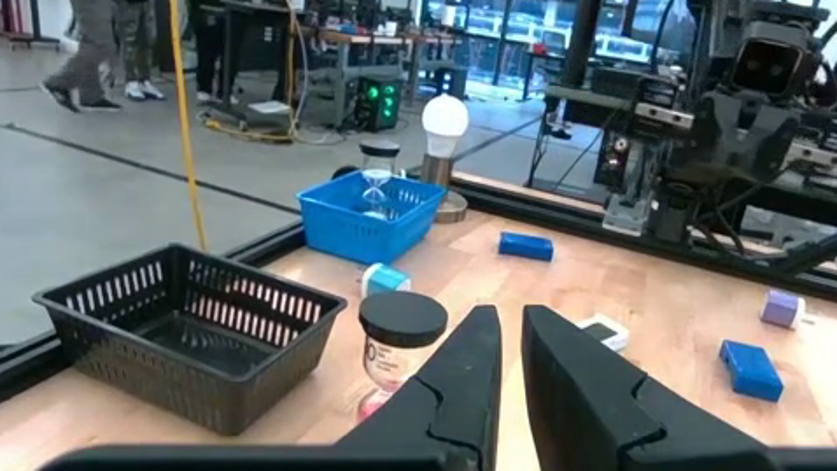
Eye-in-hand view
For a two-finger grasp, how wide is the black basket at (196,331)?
16.1 cm
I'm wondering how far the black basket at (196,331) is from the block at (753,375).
42.6 cm
